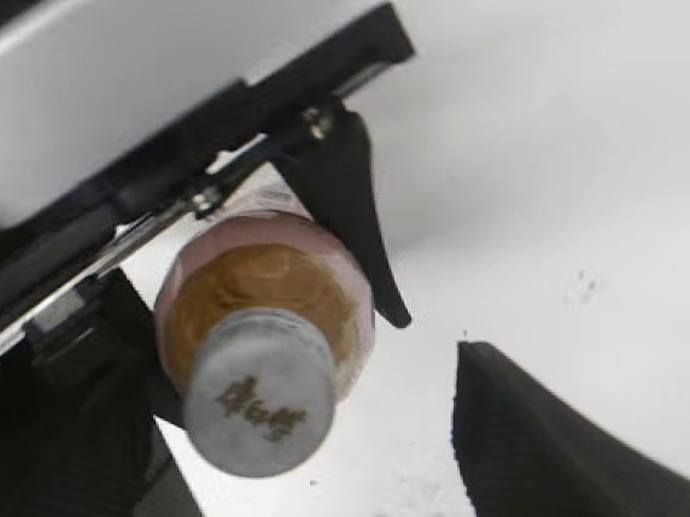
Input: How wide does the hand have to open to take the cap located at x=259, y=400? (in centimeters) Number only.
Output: 2.7
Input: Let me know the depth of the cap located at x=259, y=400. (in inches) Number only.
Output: 4.3
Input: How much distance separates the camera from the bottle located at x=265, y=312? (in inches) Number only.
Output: 4.8
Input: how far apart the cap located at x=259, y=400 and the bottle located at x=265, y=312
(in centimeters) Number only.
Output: 1.9
